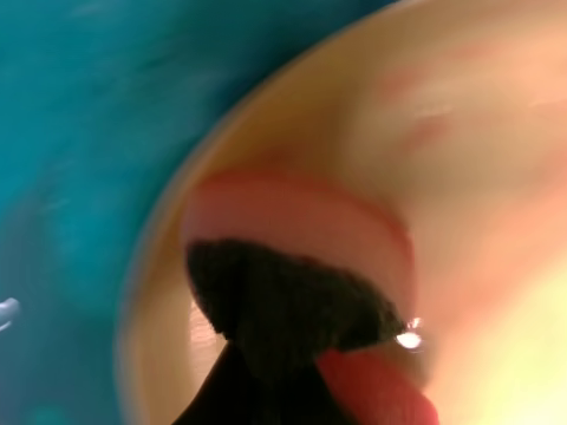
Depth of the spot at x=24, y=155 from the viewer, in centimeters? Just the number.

9.9

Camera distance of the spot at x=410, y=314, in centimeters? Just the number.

9.7

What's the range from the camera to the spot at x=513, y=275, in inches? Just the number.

3.7

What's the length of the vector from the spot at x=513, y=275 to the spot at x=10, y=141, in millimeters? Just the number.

133

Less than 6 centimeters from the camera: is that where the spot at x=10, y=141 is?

Nope

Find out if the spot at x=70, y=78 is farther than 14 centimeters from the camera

Nope

